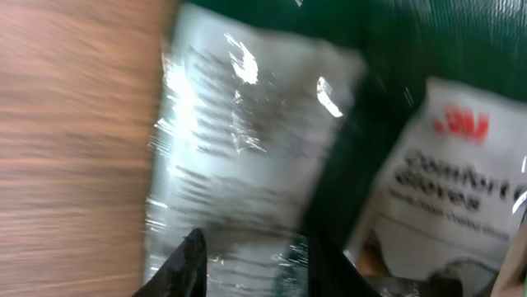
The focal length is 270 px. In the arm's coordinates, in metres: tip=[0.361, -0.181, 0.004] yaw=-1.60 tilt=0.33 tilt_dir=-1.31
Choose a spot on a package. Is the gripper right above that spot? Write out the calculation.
Package: pixel (260, 81)
Going straight down, the gripper lands at: (253, 225)
Offset right in the image ≈ 0.003 m
Offset up in the image ≈ 0.055 m
Image right, in the arm's axes = (cos(yaw), sin(yaw)) = (cos(-1.60), sin(-1.60)) = (-0.029, -1.000)
Image up, in the arm's axes = (-sin(yaw), cos(yaw)) = (1.000, -0.029)
Move = offset right × image right + offset up × image up = 0.003 × (-0.029, -1.000) + 0.055 × (1.000, -0.029) = (0.055, -0.005) m
New position = tip + move = (0.361, -0.181) + (0.055, -0.005) = (0.416, -0.186) m
Distance to move = √(0.055² + (-0.005)²) = 0.055 m
Lined up (within 0.02 m)? 0.055 ≥ 0.02, so no
